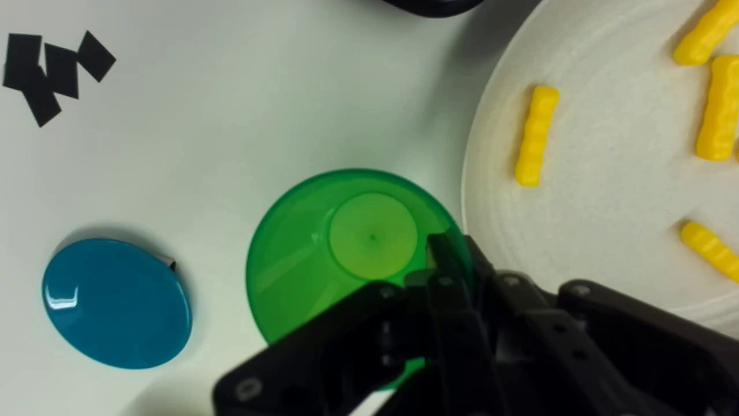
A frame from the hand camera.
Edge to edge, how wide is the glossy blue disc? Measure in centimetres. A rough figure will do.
10 cm

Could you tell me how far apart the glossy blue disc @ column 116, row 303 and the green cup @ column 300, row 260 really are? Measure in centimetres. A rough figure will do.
17 cm

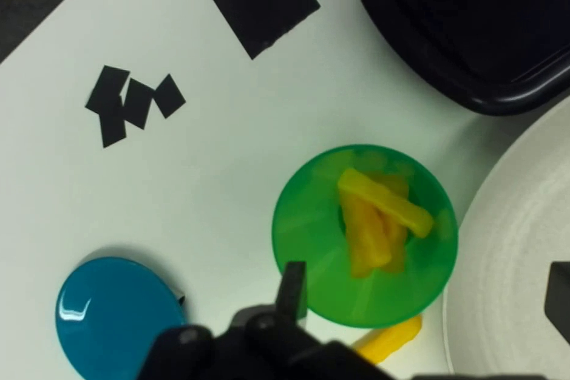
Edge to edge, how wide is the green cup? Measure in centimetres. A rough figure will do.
9 cm

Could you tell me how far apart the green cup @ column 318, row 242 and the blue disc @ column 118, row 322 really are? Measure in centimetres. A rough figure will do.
16 cm

